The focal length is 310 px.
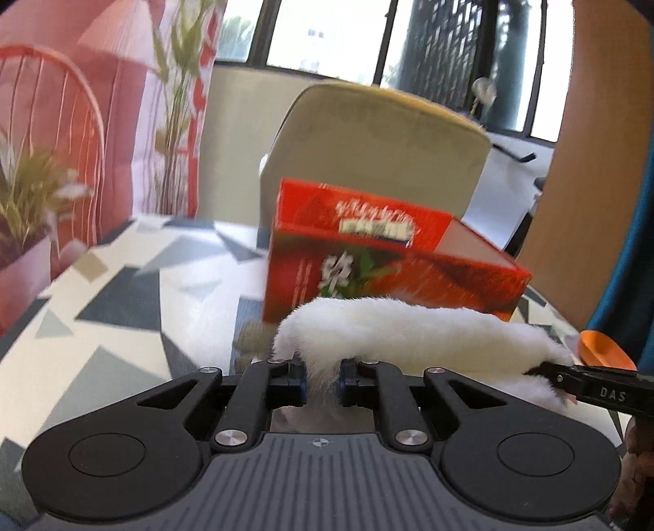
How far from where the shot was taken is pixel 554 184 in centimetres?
64.3

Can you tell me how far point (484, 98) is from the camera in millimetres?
1623

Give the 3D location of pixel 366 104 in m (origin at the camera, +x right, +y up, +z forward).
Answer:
(0.067, 0.271, 0.460)

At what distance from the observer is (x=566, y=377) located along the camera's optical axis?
16.7 cm

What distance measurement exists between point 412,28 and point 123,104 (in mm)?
2001

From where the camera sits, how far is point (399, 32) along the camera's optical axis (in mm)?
1561

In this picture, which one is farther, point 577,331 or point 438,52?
point 438,52

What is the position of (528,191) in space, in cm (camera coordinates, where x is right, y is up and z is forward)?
(102.2, 38.2, 128.1)

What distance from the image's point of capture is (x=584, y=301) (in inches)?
21.02

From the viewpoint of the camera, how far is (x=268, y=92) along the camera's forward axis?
4.778ft

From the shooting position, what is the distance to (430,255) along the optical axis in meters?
0.284

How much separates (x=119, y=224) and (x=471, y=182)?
0.729 metres

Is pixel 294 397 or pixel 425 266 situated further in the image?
pixel 425 266

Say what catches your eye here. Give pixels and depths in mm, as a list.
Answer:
- table (122, 286): 331 mm
- strawberry box (380, 265): 283 mm

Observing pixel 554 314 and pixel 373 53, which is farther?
pixel 373 53

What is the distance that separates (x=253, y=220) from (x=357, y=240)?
158.4cm

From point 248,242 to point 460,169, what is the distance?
43.9 cm

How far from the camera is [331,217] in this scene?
0.487m
